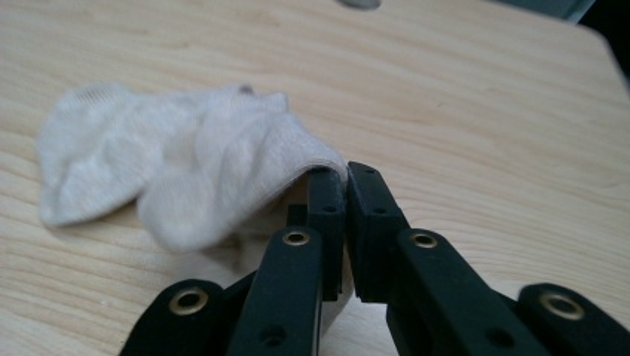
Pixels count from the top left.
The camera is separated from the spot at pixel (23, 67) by 19.5 centimeters.
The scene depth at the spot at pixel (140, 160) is 15.0 centimeters.
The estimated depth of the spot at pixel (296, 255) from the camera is 6.4 centimeters.
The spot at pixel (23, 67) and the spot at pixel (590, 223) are 34.5 centimeters apart.
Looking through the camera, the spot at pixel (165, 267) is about 13.4 centimeters away.
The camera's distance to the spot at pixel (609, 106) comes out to 25.6 centimeters.
